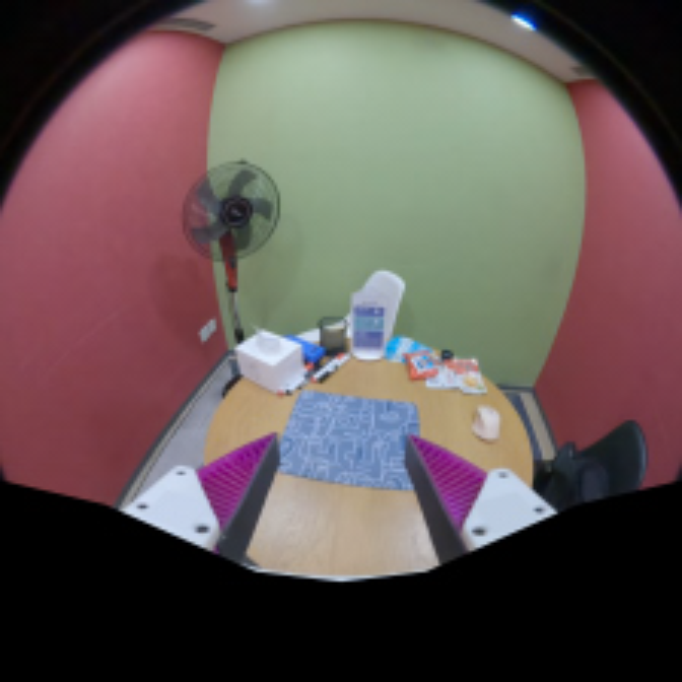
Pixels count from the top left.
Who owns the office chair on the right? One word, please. Unknown
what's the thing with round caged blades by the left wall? a standing fan
I'm checking: the tabletop near (321, 534) further than 900 mm from the camera? Answer in JSON. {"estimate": false}
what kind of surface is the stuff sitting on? It's all on a round table with a light wood finish.
Find the distance between the blue patterned mat near (345, 442) and the camera. (in mm) Answer in JSON. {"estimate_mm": 542}
